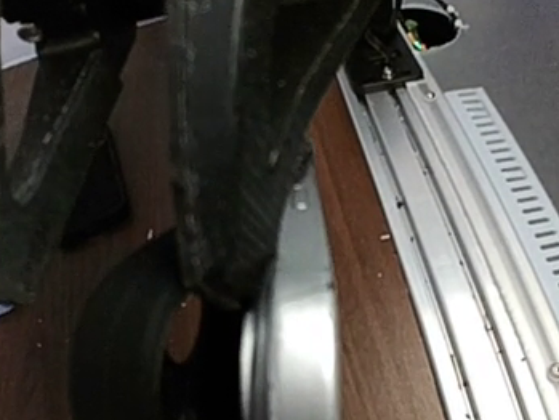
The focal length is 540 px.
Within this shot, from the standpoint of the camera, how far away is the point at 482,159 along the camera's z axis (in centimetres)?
41.7

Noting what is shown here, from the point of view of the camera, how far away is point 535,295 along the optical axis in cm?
33.0

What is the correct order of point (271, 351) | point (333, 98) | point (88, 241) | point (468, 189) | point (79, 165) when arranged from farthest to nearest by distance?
point (333, 98) > point (88, 241) > point (468, 189) > point (79, 165) > point (271, 351)

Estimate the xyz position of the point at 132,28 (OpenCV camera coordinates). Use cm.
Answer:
(-3.5, -4.4, 12.1)

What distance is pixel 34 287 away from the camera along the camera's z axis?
0.074 meters

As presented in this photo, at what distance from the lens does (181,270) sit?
59 millimetres

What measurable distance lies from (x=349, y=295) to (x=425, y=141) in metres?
0.159

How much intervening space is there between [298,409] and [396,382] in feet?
0.924

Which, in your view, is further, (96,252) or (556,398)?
(96,252)

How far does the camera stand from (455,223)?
1.252 ft

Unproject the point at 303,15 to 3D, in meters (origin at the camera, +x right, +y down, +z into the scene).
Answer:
(0.004, -0.034, 0.091)

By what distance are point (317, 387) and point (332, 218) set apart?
1.159ft

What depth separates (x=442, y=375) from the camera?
12.16 inches

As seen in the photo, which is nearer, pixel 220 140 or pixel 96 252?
pixel 220 140

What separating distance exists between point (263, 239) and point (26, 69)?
711 mm

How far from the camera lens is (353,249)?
15.07 inches

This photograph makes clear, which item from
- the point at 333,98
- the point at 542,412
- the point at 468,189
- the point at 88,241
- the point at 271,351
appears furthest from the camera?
the point at 333,98

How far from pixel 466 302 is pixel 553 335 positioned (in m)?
0.063

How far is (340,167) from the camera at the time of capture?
1.438 ft

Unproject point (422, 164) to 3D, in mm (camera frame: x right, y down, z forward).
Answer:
(116, -38, 431)

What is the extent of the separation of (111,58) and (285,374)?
0.083 metres

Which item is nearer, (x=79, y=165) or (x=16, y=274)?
(x=16, y=274)

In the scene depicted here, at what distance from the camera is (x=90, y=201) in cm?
45.4
